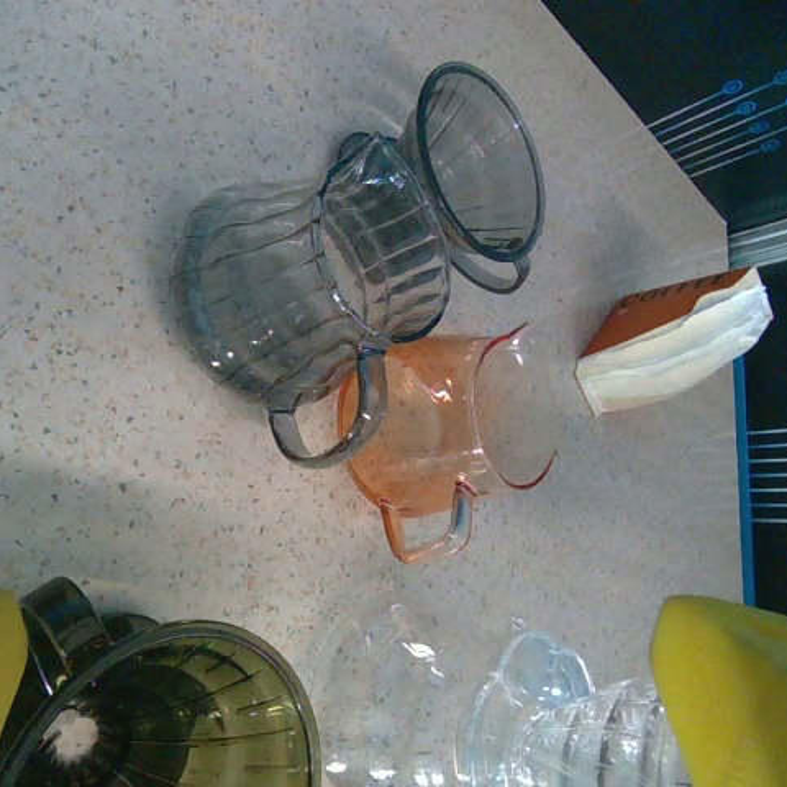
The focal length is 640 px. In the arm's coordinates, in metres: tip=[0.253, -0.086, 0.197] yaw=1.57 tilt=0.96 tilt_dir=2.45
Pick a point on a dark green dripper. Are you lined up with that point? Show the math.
Dark green dripper: at (163, 712)
Spot straight below the gripper: (50, 576)
Gap right in the picture ≈ 0.056 m
Gap up in the picture ≈ -0.053 m
Picture right, in the arm's axes = (cos(yaw), sin(yaw)) = (cos(1.57), sin(1.57)) = (0.001, 1.000)
Picture up, in the arm's axes = (-sin(yaw), cos(yaw)) = (-1.000, 0.001)
Move = gap right × picture right + gap up × picture up = 0.056 × (0.001, 1.000) + (-0.053) × (-1.000, 0.001) = (0.053, 0.056) m
New position = tip + move = (0.253, -0.086) + (0.053, 0.056) = (0.306, -0.030) m
Length of the move = √(0.053² + 0.056²) = 0.077 m
Lined up (within 0.02 m)? 0.077 ≥ 0.02, so no
